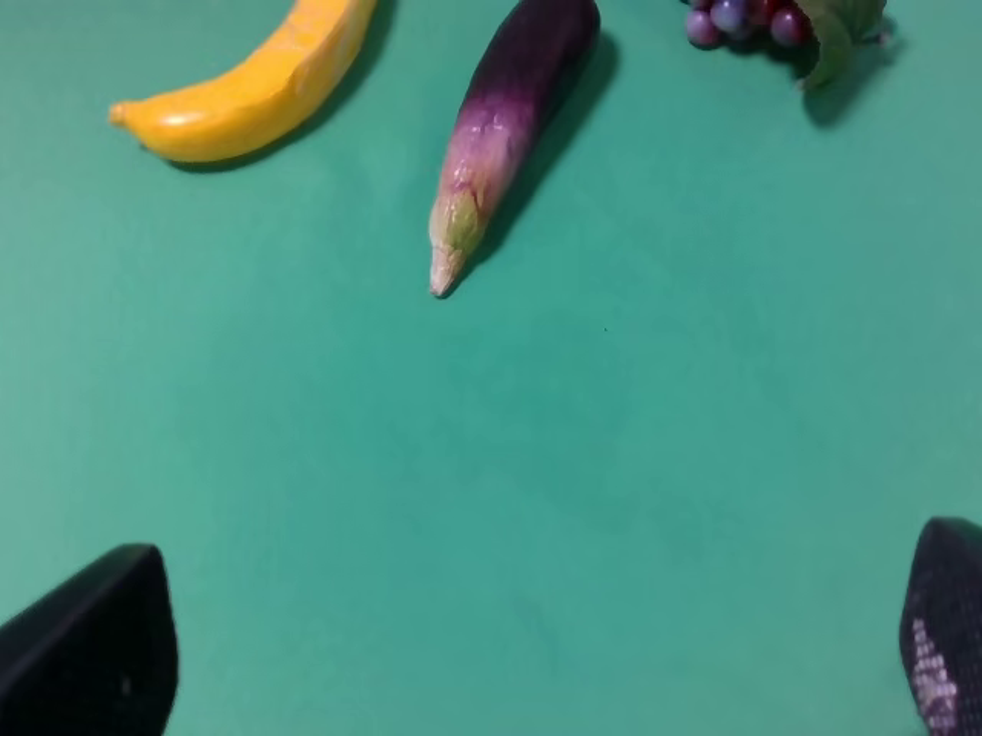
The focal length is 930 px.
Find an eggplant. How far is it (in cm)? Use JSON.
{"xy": [537, 54], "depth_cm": 43.0}
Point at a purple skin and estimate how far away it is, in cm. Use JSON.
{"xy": [703, 34], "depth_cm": 47.3}
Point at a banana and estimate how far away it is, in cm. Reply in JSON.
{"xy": [220, 118], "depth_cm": 43.2}
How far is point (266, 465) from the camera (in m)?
0.38
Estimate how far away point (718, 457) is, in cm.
37.5
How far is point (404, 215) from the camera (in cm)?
43.7
